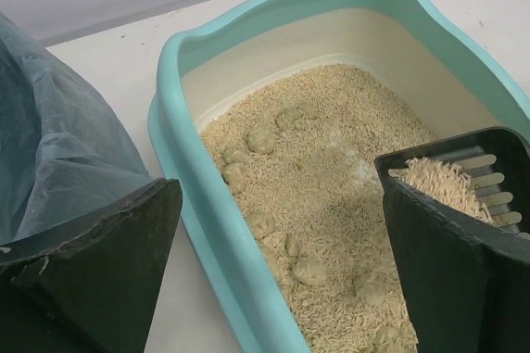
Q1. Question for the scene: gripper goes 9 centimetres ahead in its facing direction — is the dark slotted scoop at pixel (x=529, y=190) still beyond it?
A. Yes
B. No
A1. B.

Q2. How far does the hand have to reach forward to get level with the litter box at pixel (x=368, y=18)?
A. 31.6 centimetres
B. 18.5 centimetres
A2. A.

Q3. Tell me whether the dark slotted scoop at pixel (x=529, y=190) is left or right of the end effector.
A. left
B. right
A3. B.

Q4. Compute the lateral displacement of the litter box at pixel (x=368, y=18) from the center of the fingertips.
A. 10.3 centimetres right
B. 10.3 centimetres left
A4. A.

